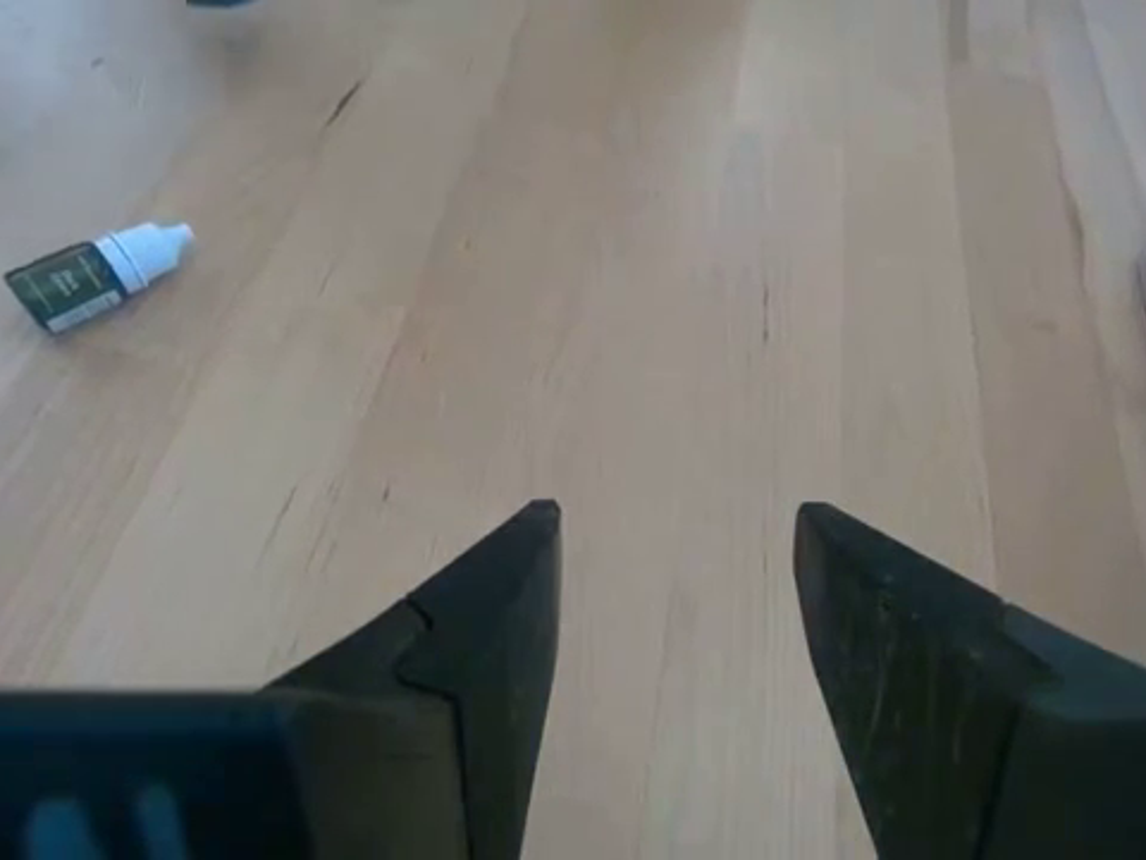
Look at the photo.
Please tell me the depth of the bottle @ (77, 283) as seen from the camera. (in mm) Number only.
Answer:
210
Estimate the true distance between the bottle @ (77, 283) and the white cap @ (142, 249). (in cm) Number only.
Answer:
2
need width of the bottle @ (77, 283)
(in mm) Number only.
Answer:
17
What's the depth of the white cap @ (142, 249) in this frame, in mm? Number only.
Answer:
219
